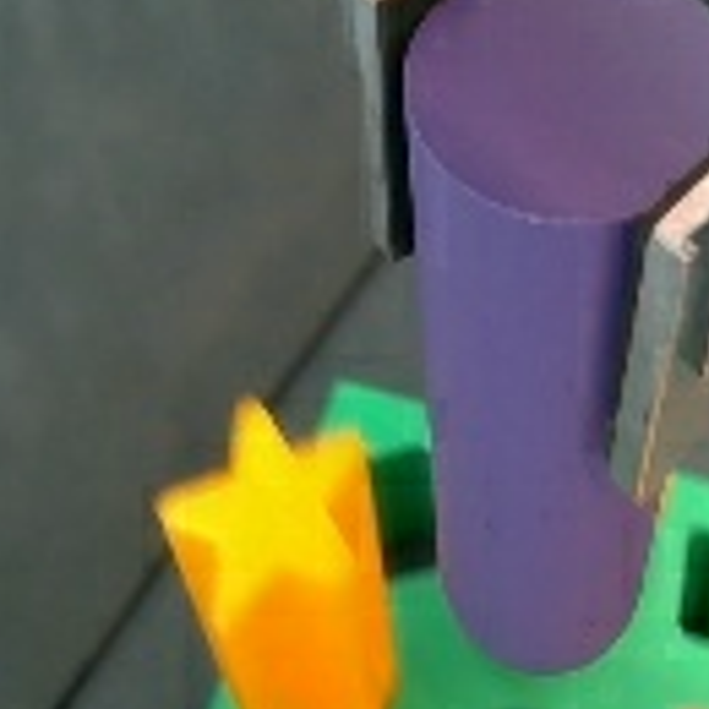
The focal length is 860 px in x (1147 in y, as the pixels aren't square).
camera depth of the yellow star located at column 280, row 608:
22 cm
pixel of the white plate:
not found
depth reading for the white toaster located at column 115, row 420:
white toaster not found
